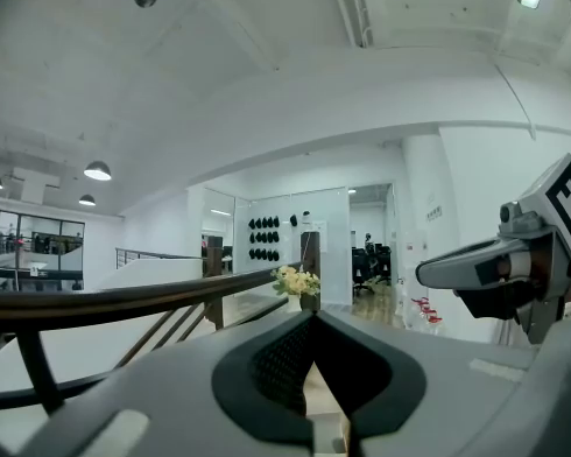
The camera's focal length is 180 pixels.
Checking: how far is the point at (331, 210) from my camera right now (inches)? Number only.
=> 133.5
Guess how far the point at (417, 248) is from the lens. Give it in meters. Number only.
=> 1.888
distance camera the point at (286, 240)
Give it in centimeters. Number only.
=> 379.0
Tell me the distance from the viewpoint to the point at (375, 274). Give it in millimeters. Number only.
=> 4259
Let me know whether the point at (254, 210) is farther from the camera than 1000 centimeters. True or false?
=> False.
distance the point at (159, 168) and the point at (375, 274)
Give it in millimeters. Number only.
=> 5621
